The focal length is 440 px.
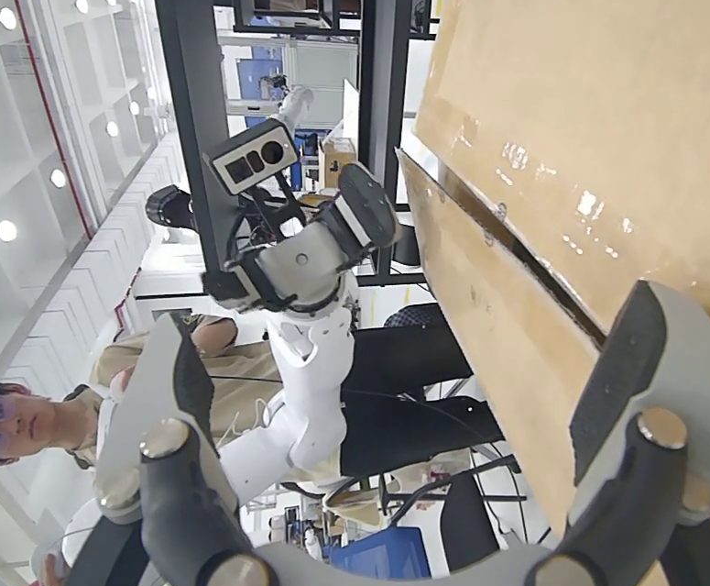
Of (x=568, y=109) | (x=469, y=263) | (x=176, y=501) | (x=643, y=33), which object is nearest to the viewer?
(x=176, y=501)

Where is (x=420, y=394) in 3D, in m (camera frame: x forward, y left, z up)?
(1.034, -0.154, -0.246)

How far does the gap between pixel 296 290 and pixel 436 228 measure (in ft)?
0.380

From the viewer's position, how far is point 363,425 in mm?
959

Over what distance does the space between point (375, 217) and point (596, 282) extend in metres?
0.182

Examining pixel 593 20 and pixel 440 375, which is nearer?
pixel 593 20

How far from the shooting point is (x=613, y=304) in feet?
0.376

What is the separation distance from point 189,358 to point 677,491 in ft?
0.324

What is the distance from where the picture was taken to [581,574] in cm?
5.4

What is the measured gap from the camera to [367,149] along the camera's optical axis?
3.443 ft

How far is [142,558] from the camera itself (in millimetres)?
80

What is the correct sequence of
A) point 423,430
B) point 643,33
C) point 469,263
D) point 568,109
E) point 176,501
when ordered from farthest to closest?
point 423,430
point 469,263
point 568,109
point 643,33
point 176,501

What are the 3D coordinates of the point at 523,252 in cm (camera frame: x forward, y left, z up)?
(18.1, -7.2, 1.5)

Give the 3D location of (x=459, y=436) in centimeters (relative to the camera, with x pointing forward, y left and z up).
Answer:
(99.2, -23.7, -33.3)

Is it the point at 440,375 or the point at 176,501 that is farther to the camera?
the point at 440,375

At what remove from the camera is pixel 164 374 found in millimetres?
100

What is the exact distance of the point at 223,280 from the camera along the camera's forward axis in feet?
1.008

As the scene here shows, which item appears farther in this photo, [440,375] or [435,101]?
[440,375]

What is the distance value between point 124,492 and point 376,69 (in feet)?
3.053

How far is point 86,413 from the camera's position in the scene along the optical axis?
3.655 feet

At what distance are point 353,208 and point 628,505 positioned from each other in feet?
0.864

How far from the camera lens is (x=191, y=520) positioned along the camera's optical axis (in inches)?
2.79

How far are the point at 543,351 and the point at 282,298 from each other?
0.214 meters
